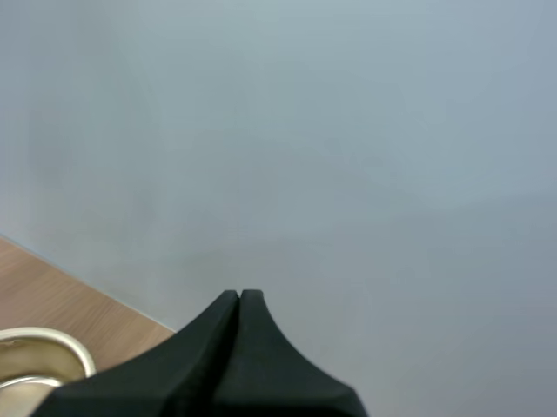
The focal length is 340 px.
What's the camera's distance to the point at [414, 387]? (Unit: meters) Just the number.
0.35
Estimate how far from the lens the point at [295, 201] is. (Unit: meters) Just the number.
0.30
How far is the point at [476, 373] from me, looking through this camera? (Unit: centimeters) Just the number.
31
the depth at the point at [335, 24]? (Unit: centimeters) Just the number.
22
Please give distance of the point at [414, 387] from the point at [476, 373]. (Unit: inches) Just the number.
3
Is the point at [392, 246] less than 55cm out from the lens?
Yes
